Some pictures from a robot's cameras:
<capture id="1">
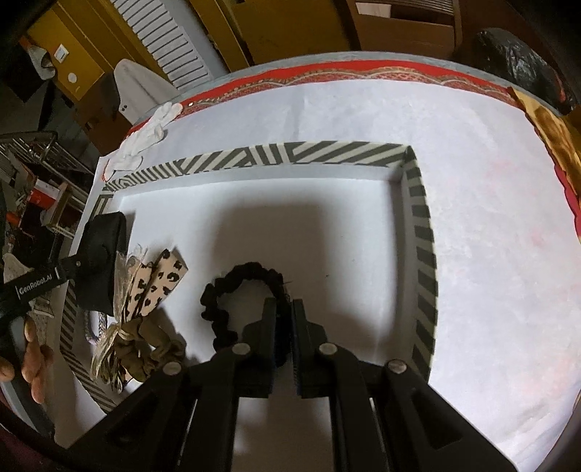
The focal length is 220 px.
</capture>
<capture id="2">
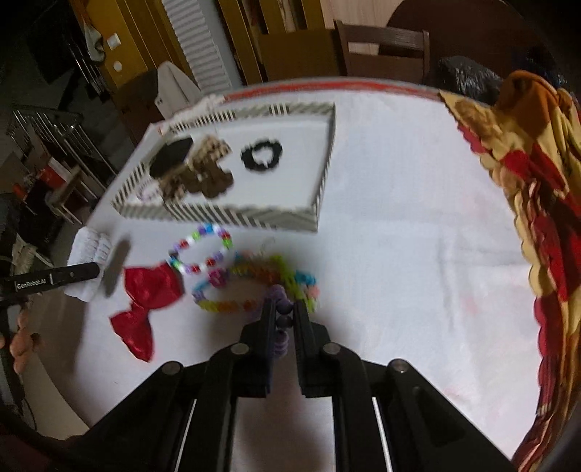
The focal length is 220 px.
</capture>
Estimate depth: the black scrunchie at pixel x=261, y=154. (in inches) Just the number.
11.9
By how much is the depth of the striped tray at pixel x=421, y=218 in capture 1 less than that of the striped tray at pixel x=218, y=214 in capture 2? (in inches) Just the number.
5.1
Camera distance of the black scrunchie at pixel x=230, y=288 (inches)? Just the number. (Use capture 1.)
5.4
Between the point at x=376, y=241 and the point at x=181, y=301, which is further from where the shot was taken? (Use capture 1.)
point at x=181, y=301
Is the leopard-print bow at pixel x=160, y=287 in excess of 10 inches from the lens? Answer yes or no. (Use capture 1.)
no
